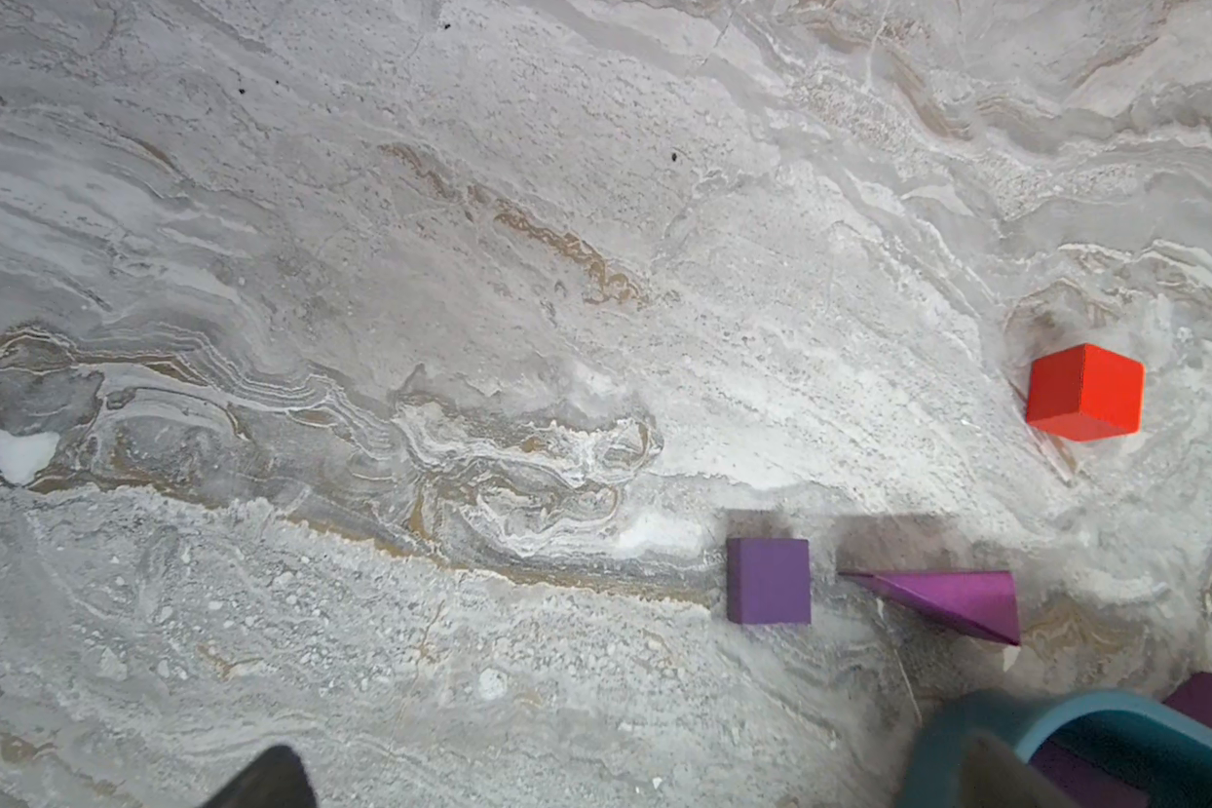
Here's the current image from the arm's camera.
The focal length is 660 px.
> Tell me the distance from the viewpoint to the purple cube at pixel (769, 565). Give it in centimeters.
25 cm
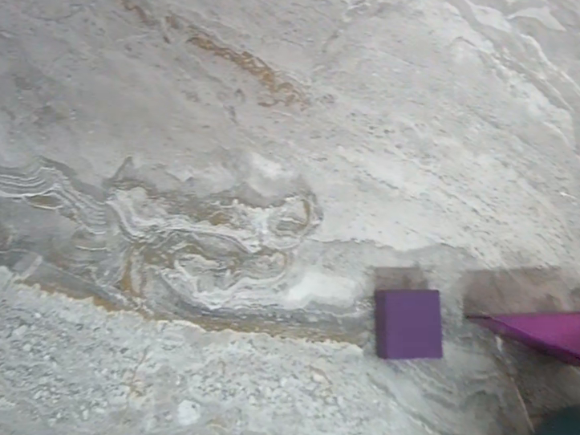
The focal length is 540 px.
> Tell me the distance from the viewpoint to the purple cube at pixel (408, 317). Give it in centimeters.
25 cm
